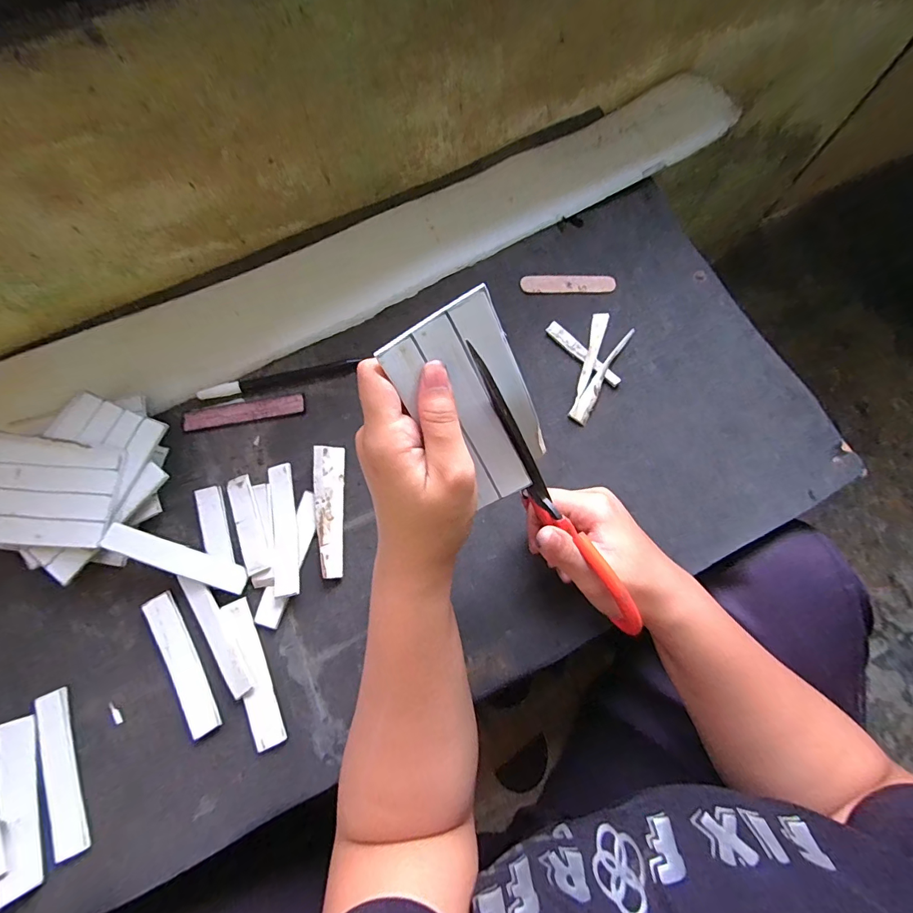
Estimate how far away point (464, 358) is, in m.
0.227
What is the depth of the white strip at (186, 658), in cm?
33.0
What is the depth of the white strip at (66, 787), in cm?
31.2
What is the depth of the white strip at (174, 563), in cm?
34.1
